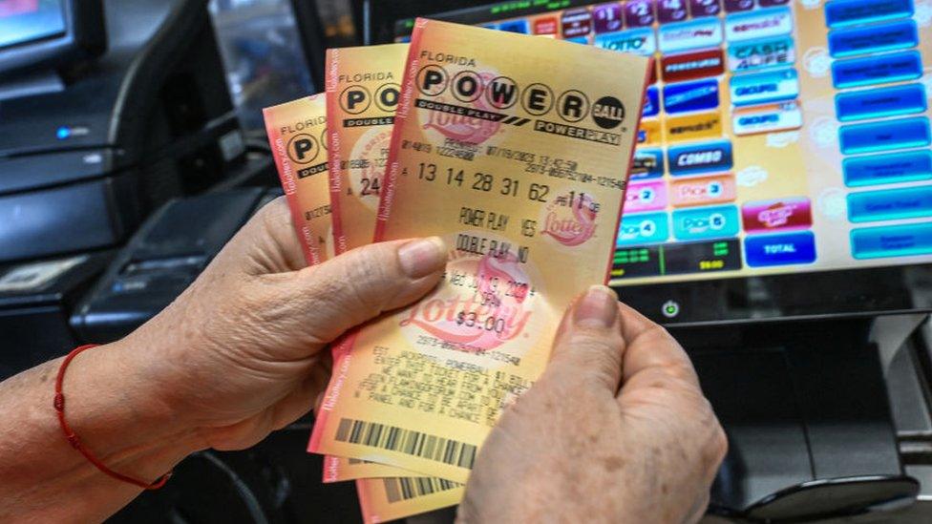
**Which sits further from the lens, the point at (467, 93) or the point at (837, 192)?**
That's the point at (837, 192).

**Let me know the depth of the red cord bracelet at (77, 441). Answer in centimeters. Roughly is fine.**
I'd say 43 cm.

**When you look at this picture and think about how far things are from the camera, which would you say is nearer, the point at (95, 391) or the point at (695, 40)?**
Pretty sure it's the point at (95, 391).

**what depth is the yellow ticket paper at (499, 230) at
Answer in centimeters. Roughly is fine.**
About 38 cm.

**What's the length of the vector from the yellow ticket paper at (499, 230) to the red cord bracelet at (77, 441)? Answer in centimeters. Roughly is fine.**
18 cm or so.

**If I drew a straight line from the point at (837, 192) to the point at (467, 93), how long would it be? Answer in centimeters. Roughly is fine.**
About 18 cm apart.

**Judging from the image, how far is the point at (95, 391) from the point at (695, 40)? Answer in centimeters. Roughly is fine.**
The distance is about 28 cm.

